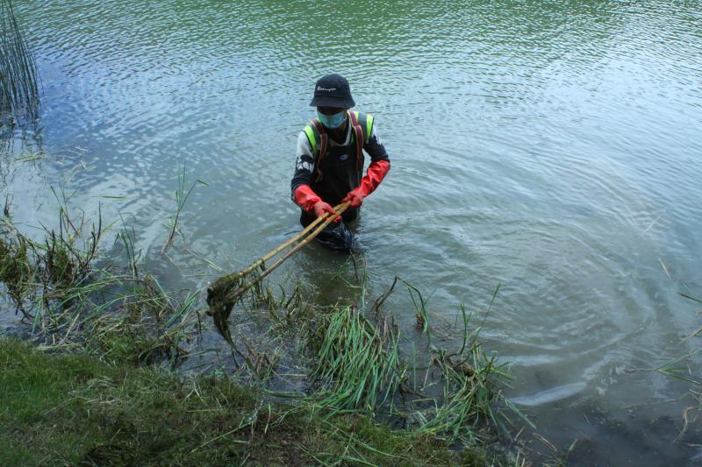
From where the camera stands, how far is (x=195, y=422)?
10.6ft

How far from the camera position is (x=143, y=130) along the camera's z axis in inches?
332

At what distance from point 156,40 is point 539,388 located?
11.1 metres

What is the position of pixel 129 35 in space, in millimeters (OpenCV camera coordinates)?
(-4840, -4332, 12406)

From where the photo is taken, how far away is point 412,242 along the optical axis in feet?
20.1

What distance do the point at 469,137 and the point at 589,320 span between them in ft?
13.4

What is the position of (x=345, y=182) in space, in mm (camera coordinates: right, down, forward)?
(-56, -497, 5543)

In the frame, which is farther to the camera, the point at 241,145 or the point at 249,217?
the point at 241,145

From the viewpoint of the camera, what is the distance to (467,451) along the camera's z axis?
3.39 meters

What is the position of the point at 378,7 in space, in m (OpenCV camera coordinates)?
(0.70, -5.73, 14.38)

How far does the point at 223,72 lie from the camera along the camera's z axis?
420 inches

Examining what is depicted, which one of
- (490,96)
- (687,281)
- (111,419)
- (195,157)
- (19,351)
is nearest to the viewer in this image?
(111,419)

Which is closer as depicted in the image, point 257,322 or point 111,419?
point 111,419

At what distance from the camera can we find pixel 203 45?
39.3ft

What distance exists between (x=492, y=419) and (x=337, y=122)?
8.98 ft

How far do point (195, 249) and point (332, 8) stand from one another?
10.1 meters

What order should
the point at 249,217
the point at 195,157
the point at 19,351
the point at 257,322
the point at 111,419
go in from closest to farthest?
the point at 111,419 → the point at 19,351 → the point at 257,322 → the point at 249,217 → the point at 195,157

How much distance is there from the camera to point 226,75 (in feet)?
34.5

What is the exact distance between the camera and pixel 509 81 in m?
10.3

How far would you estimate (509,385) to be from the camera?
4.12 m

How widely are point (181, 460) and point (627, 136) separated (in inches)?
313

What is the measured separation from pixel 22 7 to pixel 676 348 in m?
15.2

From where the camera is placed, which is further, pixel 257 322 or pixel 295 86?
pixel 295 86
